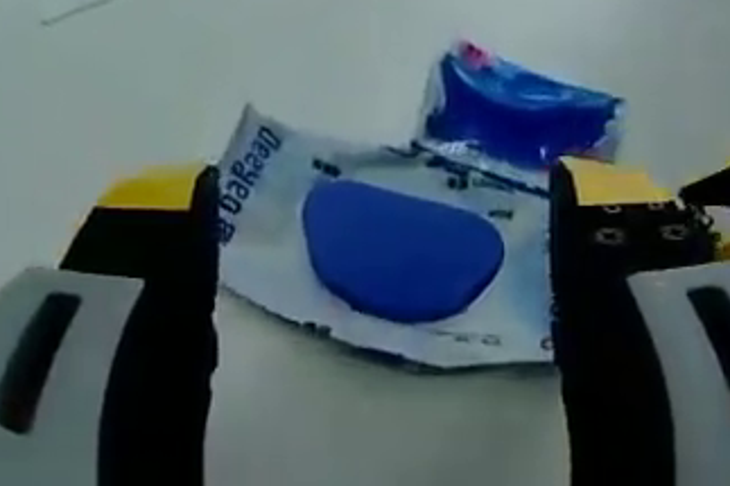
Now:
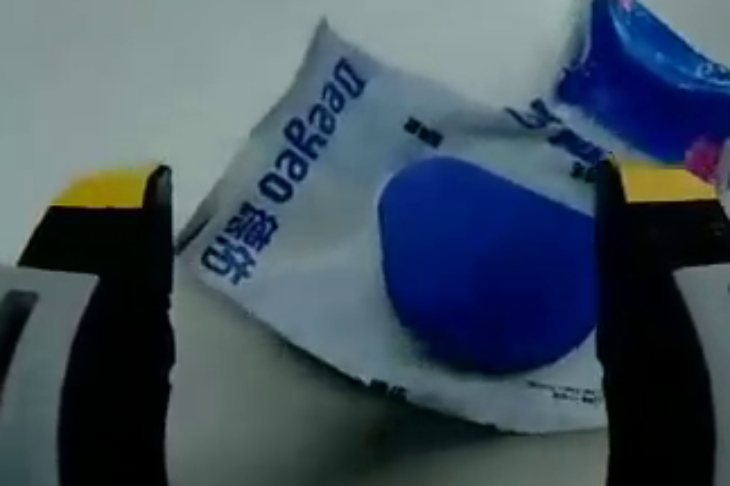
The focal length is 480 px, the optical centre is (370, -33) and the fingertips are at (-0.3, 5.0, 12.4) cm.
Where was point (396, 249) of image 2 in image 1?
[318, 241]
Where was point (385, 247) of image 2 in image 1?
[309, 240]
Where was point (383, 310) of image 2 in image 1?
[313, 279]
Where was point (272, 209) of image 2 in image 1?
[229, 218]
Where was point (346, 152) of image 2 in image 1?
[274, 182]
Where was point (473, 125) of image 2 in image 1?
[362, 159]
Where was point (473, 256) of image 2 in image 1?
[373, 241]
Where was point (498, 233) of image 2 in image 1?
[396, 228]
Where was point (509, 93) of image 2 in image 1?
[389, 136]
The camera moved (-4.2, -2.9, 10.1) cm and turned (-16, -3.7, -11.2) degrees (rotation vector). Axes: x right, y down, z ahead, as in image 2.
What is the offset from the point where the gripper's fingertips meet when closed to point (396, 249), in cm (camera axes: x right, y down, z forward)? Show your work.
Same point in image 1: (318, 241)
Lens distortion: significant, but it mostly cancels in the depth
With the camera's turn undone = (318, 241) rotated by (16, 3.7, 11.2) degrees = (319, 73)
Shift in y = 73 − 249 = -176 px
Pixels from centre = 73 − (-33) = 106 px
Depth = (focal length × move down − pixels from centre × move ahead) ÷ shift = (480 × (-2.9) − 106 × 10.1) ÷ (-176) = (-1392 − 1070.6) ÷ (-176) = -2462.6 ÷ (-176) = 14.0 cm
Right of the camera ≈ 0.9 cm
Down from the camera ≈ 9.4 cm
From the fingertips = (right, down, depth) − fingertips = (0.9, 9.4, 14.0) − (-0.3, 5.0, 12.4) = (1.2, 4.4, 1.6) cm
Would the fingertips close on that exact spot? no
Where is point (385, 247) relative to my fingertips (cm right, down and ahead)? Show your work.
Same point in image 1: (309, 240)
Lens distortion: significant, but it mostly cancels in the depth
With the camera's turn undone = (309, 240) rotated by (16, 3.7, 11.2) degrees = (311, 71)
Shift in y = 71 − 247 = -176 px
Pixels from centre = 71 − (-33) = 104 px
Depth = (focal length × move down − pixels from centre × move ahead) ÷ shift = (480 × (-2.9) − 104 × 10.1) ÷ (-176) = (-1392 − 1050.4) ÷ (-176) = -2442.4 ÷ (-176) = 13.9 cm
Right of the camera ≈ 0.5 cm
Down from the camera ≈ 9.2 cm
From the fingertips = (right, down, depth) − fingertips = (0.5, 9.2, 13.9) − (-0.3, 5.0, 12.4) = (0.8, 4.2, 1.5) cm
Would the fingertips close on that exact spot? no
